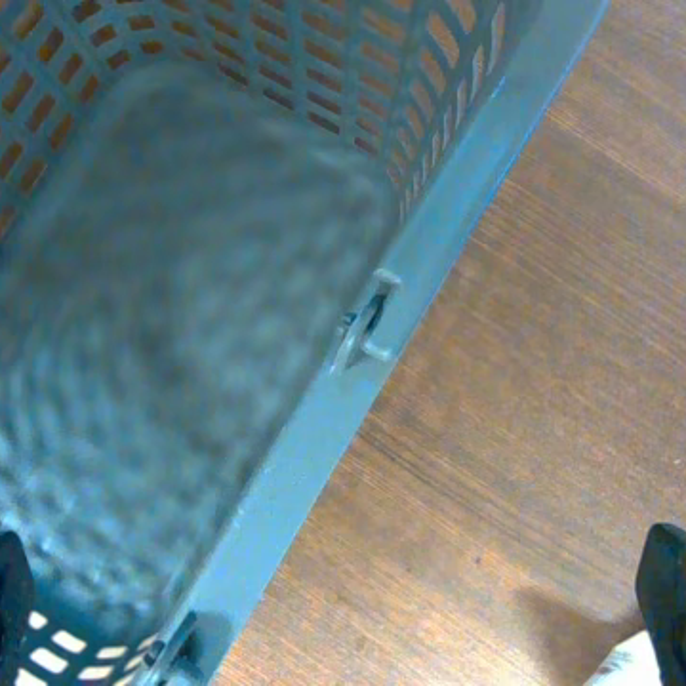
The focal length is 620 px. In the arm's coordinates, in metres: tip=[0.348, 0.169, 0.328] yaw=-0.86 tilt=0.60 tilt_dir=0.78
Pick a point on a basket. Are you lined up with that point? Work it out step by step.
Basket: at (101, 212)
Where the gripper would land if lowered vertically: (360, 463)
Offset right in the picture: about -0.178 m
Offset up in the picture: about 0.169 m
Picture right, in the arm's axes = (cos(yaw), sin(yaw)) = (cos(-0.86), sin(-0.86)) = (0.652, -0.758)
Picture up, in the arm's axes = (-sin(yaw), cos(yaw)) = (0.758, 0.652)
Move = offset right * picture right + offset up * picture up = -0.178 * (0.652, -0.758) + 0.169 * (0.758, 0.652) = (0.012, 0.245) m
Goal = tip + move = (0.348, 0.169) + (0.012, 0.245) = (0.360, 0.414) m
Length of the move = sqrt(0.012^2 + 0.245^2) = 0.245 m
Lined up (within 0.02 m)? 0.245 >= 0.02, so no
